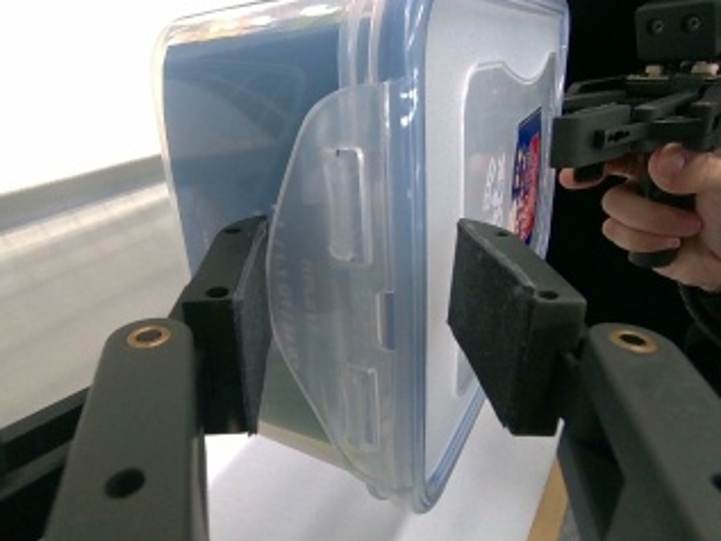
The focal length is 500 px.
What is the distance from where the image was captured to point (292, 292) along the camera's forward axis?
127 millimetres

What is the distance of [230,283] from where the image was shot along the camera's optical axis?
0.08m

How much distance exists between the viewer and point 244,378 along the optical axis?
82mm

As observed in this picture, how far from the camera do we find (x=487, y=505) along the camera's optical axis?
39.0cm

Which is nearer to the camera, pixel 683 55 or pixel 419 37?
pixel 419 37

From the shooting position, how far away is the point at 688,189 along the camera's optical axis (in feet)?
0.81

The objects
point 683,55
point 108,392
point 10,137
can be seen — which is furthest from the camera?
point 10,137

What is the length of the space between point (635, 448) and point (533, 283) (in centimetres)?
3.2

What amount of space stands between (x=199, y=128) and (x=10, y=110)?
35.4 cm

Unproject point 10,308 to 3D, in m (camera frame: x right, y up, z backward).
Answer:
(-0.219, -0.024, -0.293)

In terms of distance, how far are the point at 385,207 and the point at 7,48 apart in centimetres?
42.1

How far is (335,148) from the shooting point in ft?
0.34

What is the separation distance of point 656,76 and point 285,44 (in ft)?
0.79

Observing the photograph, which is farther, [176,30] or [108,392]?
[176,30]

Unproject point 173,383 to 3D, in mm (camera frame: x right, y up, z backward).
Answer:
(-25, -15, -64)

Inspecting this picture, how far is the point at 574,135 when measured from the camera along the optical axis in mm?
216

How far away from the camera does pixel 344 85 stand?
10.0 cm

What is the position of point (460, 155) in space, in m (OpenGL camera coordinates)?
(0.030, 0.035, -0.152)

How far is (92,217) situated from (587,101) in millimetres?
349

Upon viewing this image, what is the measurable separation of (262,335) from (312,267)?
1.05 inches

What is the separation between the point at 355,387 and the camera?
12.8cm

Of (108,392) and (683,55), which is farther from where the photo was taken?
(683,55)

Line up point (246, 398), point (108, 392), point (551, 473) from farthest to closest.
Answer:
point (551, 473)
point (246, 398)
point (108, 392)
